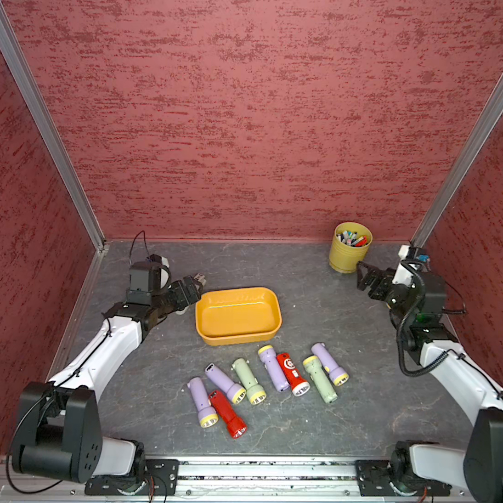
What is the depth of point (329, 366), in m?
0.902
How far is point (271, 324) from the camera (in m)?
1.019
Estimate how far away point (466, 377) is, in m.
0.518
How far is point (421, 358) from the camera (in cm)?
61.9
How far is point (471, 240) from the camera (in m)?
0.985
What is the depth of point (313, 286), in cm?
111.2
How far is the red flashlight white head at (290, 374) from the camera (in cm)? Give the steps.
True size ≈ 12.6 cm
Opposite edges: (276, 354), (305, 394)
Size in pixels = √((305 - 276)² + (394 - 354)²) = 49 px
Focal length ≈ 330 px
Depth = focal length × true size / size in pixels = 330 × 12.6 / 49 = 84.9 cm
